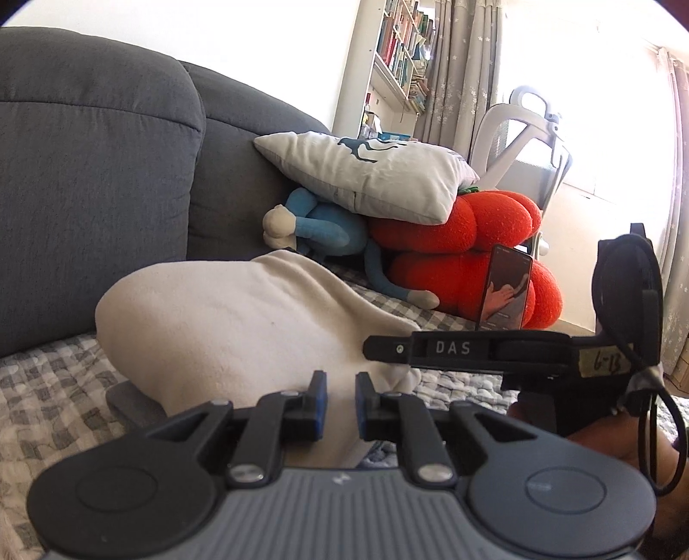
distance from the white pillow near <375, 172> to the red plush near <474, 241> is roughly 20.6 cm
The estimated distance from the propped phone near <506, 289> to the grey sofa backrest near <108, 172> is 55.9 cm.
Seen from the camera, the red plush near <474, 241> lies at a depth of 51.6 cm.
Behind the cream fleece garment near <241, 319>, at a greater camera distance, sits the office chair near <526, 142>, by 65.5 cm.
The white pillow near <375, 172> sits 49.4 cm from the camera.
